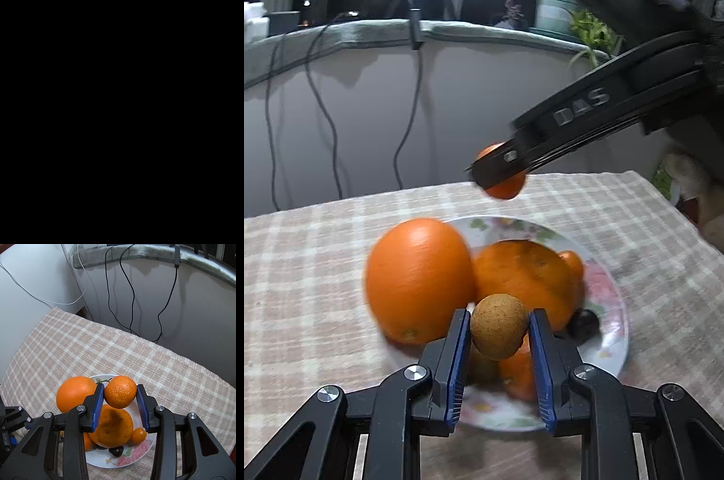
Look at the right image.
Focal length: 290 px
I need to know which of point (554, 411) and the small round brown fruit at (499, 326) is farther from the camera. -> small round brown fruit at (499, 326)
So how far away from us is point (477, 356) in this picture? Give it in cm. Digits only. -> 16
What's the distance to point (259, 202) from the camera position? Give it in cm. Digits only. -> 42
